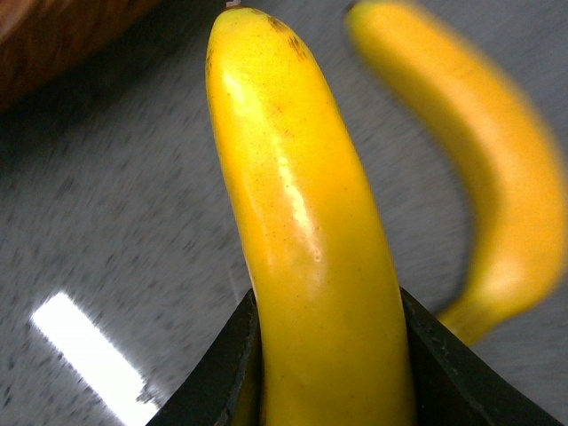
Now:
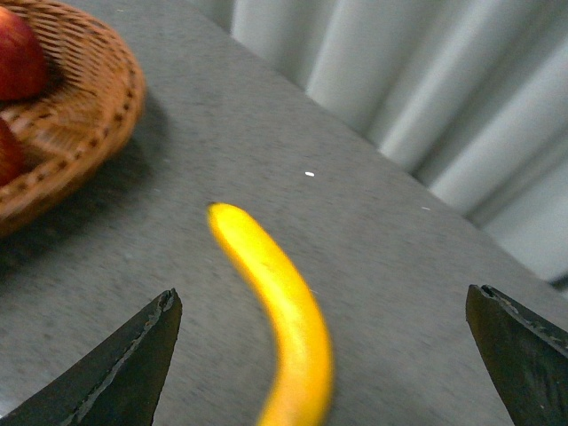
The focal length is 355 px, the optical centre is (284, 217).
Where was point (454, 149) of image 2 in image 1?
out of view
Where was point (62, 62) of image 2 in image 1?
out of view
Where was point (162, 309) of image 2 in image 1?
on the gripper
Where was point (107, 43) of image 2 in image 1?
out of view
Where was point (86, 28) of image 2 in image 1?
out of view
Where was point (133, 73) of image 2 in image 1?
out of view
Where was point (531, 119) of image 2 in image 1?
out of view
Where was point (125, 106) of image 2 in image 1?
out of view
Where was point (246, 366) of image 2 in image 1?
[430, 212]
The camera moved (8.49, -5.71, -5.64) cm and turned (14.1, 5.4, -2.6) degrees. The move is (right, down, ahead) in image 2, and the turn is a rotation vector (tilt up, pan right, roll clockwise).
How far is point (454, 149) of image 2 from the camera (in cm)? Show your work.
Same point in image 1: out of view, so can't triangulate
Estimated depth ≈ 38.2 cm
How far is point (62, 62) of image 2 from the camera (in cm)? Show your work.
Same point in image 1: out of view, so can't triangulate
Estimated depth ≈ 33.3 cm
